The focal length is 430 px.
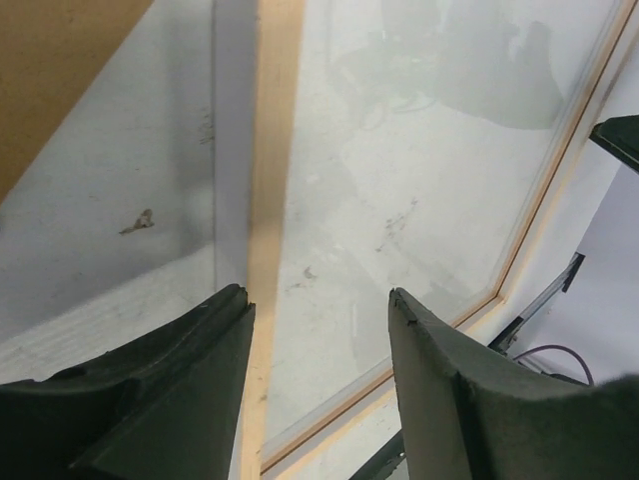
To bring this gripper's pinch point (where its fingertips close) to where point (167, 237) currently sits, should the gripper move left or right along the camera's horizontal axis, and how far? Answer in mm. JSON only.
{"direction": "left", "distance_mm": 50}

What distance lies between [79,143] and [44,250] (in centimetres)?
3.2

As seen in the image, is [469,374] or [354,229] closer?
[469,374]

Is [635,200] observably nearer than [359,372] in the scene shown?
No

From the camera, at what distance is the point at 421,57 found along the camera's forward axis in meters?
0.185

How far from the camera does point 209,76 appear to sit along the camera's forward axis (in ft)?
0.412

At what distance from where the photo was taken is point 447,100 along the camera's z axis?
0.710ft

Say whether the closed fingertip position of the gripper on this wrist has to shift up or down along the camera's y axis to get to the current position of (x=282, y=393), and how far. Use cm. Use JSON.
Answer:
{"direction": "down", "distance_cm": 7.2}

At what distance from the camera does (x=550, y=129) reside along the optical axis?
0.333m

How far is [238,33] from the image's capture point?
117 mm

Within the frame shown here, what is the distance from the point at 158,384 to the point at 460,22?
191 millimetres

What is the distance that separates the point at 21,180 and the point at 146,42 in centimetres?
4.6

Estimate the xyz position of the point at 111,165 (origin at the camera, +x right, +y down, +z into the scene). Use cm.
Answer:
(-5.7, -2.1, 12.1)

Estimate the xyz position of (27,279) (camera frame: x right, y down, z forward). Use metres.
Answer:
(-0.081, 0.011, 0.121)

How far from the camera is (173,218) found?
0.472 feet

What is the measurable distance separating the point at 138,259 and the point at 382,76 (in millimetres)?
117

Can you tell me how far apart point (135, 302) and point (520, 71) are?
242 mm

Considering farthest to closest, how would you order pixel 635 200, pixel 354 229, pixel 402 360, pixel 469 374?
pixel 635 200, pixel 354 229, pixel 402 360, pixel 469 374

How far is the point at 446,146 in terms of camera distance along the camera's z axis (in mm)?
240

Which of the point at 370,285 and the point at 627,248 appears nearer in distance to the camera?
the point at 370,285

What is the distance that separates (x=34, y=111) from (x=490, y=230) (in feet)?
1.105

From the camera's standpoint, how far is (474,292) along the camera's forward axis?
1.367 ft

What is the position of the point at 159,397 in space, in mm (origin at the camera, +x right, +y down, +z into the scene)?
(-28, 28, 76)

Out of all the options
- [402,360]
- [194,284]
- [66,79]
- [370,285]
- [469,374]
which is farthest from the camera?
[370,285]

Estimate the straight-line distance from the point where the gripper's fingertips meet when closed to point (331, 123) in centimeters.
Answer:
6.7

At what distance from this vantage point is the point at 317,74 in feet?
0.496

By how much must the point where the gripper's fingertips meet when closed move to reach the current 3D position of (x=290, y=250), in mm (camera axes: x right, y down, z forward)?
(-12, -14, 44)
